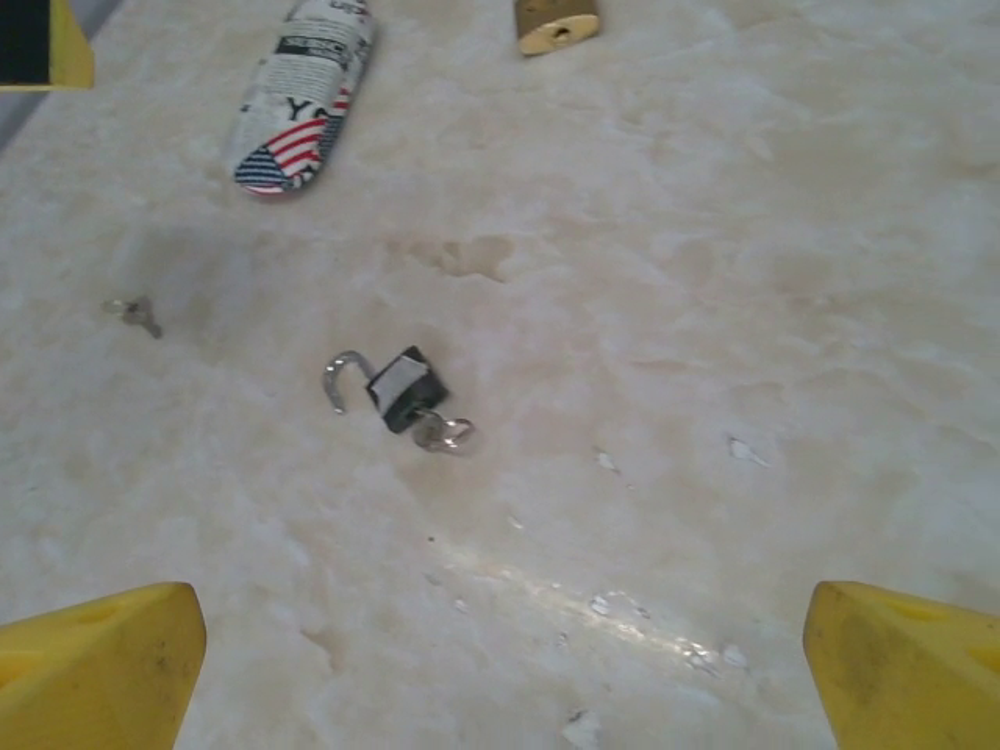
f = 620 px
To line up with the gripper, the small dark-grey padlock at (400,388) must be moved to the right in this image.
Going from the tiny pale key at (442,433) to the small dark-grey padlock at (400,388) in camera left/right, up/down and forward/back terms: 0.02 m left, 0.02 m up and 0.00 m forward.
